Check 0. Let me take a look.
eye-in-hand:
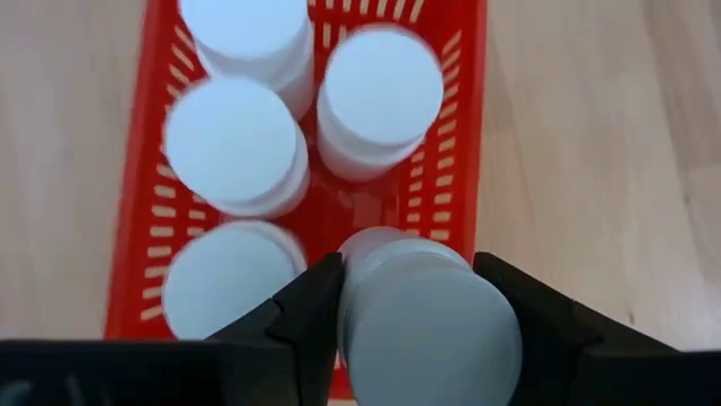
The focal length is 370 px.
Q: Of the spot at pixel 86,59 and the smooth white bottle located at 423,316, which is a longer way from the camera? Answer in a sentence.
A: In this photo, of the spot at pixel 86,59 and the smooth white bottle located at 423,316, the more distant one is the spot at pixel 86,59.
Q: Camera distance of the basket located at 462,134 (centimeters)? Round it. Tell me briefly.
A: The depth of the basket located at 462,134 is 13cm.
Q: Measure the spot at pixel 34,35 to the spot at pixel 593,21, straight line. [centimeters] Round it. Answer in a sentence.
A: Measured point to point, the spot at pixel 34,35 and the spot at pixel 593,21 are 29cm apart.
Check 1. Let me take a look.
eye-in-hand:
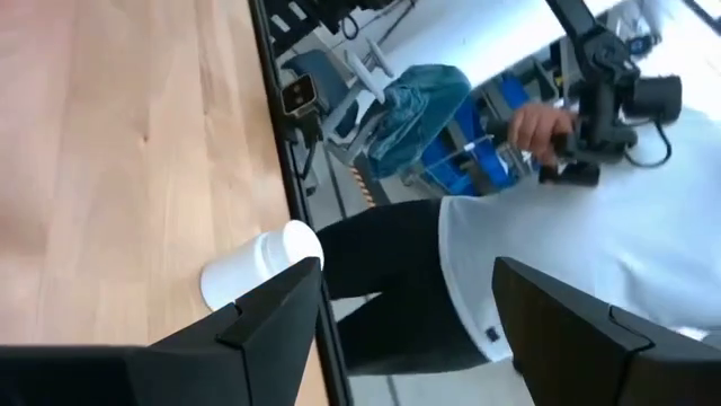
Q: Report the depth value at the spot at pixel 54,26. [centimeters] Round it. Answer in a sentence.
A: The spot at pixel 54,26 has a depth from the camera of 23cm.
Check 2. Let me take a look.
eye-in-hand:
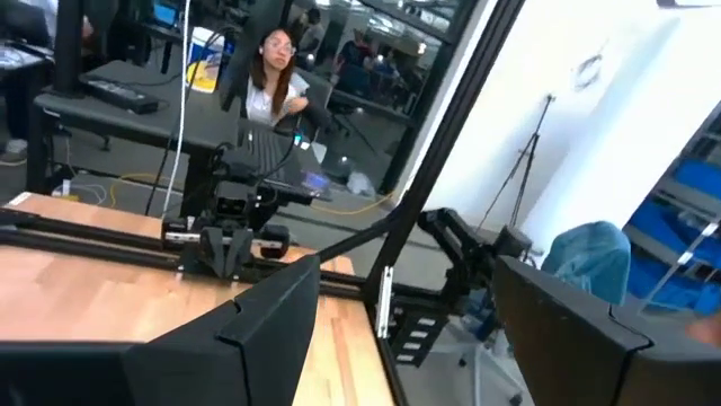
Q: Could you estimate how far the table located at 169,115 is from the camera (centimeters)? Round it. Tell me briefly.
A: The depth of the table located at 169,115 is 110cm.
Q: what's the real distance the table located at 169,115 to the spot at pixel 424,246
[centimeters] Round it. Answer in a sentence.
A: The distance separating the table located at 169,115 and the spot at pixel 424,246 is roughly 266cm.
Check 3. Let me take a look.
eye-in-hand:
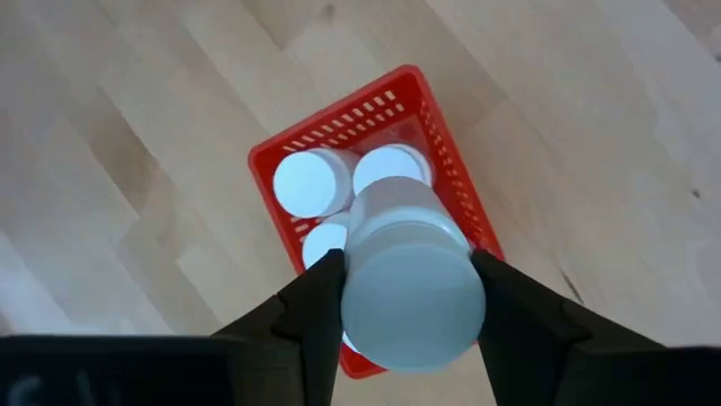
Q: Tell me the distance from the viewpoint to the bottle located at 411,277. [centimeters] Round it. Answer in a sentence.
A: From where the picture was taken, the bottle located at 411,277 is about 9cm away.
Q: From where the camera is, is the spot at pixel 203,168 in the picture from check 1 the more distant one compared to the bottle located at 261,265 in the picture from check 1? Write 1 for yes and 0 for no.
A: 1
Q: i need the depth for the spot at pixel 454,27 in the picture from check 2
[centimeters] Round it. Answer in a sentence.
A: The camera is separated from the spot at pixel 454,27 in the picture from check 2 by 391cm.
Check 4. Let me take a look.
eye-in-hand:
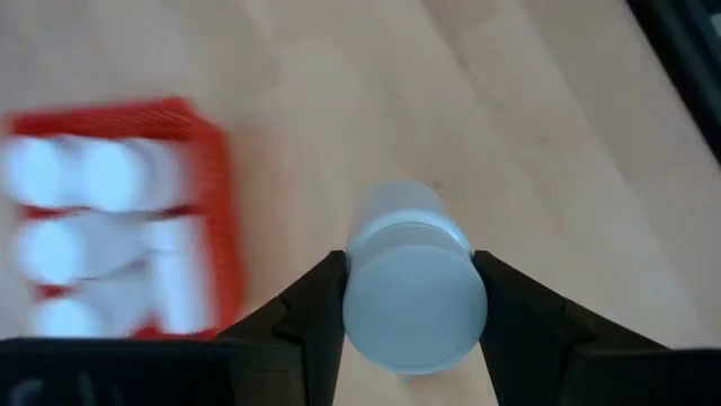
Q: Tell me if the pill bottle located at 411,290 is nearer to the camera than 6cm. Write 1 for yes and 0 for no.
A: 0
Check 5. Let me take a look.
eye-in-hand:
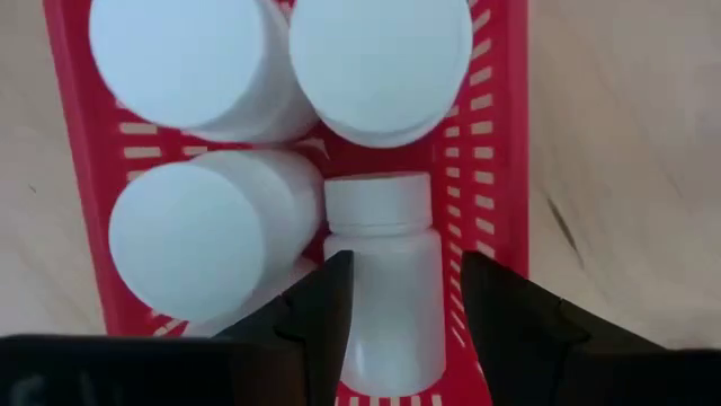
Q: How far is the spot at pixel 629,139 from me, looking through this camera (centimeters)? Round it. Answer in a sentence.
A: The z-distance from the camera to the spot at pixel 629,139 is 14cm.
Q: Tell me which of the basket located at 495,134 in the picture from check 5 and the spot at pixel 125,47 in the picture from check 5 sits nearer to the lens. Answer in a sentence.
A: When the basket located at 495,134 in the picture from check 5 and the spot at pixel 125,47 in the picture from check 5 are compared by distance to the camera, the closer is the spot at pixel 125,47 in the picture from check 5.
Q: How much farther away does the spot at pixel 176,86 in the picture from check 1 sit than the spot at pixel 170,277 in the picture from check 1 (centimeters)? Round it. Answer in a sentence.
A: Behind the spot at pixel 170,277 in the picture from check 1, at a greater camera distance, sits the spot at pixel 176,86 in the picture from check 1, by 9cm.
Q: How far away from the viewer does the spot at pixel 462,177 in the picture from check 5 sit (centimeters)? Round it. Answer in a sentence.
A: From the lens, the spot at pixel 462,177 in the picture from check 5 is about 13cm away.
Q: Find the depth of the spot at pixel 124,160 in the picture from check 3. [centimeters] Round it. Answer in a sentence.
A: The photo places the spot at pixel 124,160 in the picture from check 3 at a depth of 32cm.
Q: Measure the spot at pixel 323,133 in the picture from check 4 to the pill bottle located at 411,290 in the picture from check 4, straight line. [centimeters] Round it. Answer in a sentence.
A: As the crow flies, the spot at pixel 323,133 in the picture from check 4 to the pill bottle located at 411,290 in the picture from check 4 is 18cm.
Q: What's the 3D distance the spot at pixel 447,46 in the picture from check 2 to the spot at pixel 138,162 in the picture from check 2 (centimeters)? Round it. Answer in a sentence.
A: Measured point to point, the spot at pixel 447,46 in the picture from check 2 and the spot at pixel 138,162 in the picture from check 2 are 328cm apart.
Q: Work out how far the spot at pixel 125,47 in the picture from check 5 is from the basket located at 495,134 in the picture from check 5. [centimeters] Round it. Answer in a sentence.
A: The Euclidean distance from the spot at pixel 125,47 in the picture from check 5 to the basket located at 495,134 in the picture from check 5 measures 9cm.
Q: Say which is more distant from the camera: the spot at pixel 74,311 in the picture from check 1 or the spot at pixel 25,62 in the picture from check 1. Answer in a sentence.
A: For the spot at pixel 74,311 in the picture from check 1 versus the spot at pixel 25,62 in the picture from check 1, the deeper object is the spot at pixel 25,62 in the picture from check 1.
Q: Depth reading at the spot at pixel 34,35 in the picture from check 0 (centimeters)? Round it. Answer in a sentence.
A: The range from the camera to the spot at pixel 34,35 in the picture from check 0 is 17cm.
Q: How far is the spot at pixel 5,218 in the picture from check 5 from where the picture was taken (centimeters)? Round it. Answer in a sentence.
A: As far as I can tell, the spot at pixel 5,218 in the picture from check 5 is 16cm from the camera.
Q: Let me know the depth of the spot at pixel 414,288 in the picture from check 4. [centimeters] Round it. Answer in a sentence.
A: From the lens, the spot at pixel 414,288 in the picture from check 4 is about 9cm away.
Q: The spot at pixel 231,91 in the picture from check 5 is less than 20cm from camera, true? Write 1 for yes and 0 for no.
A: 1
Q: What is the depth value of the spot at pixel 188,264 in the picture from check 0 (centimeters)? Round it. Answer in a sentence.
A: The range from the camera to the spot at pixel 188,264 in the picture from check 0 is 10cm.
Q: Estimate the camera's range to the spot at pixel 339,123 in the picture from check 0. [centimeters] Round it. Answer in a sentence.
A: The range from the camera to the spot at pixel 339,123 in the picture from check 0 is 11cm.
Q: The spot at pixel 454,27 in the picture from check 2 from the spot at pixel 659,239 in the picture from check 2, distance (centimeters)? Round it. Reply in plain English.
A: Straight-line distance, the spot at pixel 454,27 in the picture from check 2 to the spot at pixel 659,239 in the picture from check 2: 287cm.
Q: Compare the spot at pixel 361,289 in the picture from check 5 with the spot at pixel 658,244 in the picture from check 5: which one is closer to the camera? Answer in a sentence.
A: Looking at the spot at pixel 361,289 in the picture from check 5 and the spot at pixel 658,244 in the picture from check 5, the camera sits closer to the spot at pixel 361,289 in the picture from check 5.
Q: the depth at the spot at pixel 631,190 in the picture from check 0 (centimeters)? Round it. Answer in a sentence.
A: The spot at pixel 631,190 in the picture from check 0 sits 21cm from the camera.
